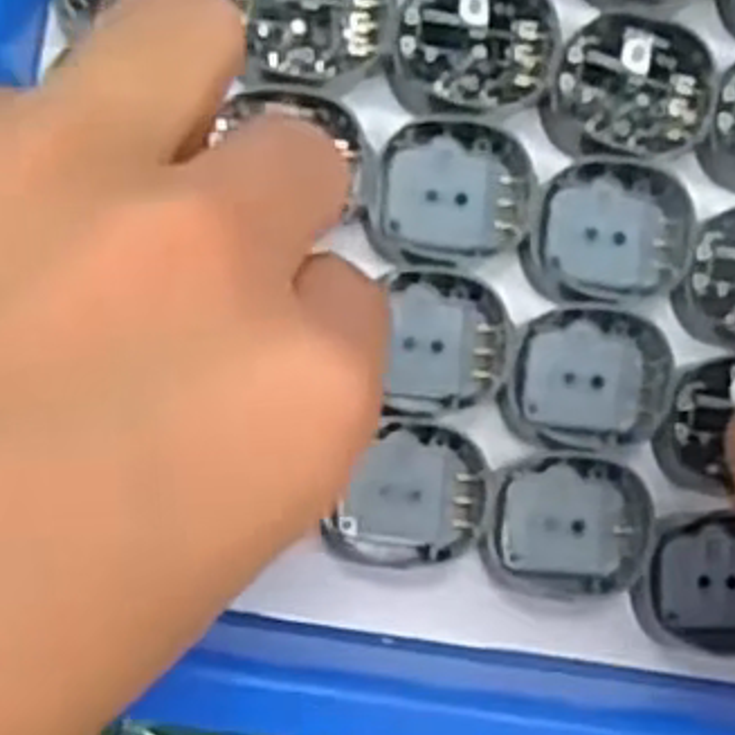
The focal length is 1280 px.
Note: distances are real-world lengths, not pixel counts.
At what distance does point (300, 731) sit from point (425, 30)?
0.399 feet

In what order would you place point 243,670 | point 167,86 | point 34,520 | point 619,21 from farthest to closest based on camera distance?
point 619,21
point 243,670
point 167,86
point 34,520

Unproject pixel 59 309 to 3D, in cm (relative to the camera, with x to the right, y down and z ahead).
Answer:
(-3.1, -0.6, 12.6)

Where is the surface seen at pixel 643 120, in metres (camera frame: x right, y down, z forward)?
(0.048, -0.043, 0.233)

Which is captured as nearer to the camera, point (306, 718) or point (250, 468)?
point (250, 468)

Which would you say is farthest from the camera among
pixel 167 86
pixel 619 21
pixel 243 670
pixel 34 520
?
pixel 619 21

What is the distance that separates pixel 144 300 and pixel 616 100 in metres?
0.130

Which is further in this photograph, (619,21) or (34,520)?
(619,21)

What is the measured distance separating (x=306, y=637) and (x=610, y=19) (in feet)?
0.394

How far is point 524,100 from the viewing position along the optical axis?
0.753 ft

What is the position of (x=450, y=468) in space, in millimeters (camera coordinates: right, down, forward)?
(14, 17, 222)

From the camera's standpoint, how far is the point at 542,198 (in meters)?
0.229

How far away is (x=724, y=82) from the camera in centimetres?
23.7

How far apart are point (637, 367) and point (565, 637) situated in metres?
0.049

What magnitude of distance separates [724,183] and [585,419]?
0.161 ft

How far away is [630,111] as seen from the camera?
0.232 metres

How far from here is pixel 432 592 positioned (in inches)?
8.88

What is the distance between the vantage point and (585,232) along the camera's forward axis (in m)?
0.231

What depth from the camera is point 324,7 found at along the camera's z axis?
0.222m

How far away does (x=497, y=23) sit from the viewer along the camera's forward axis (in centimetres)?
22.8

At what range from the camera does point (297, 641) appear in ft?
0.710

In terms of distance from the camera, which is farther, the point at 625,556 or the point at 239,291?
the point at 625,556

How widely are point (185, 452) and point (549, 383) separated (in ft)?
0.367
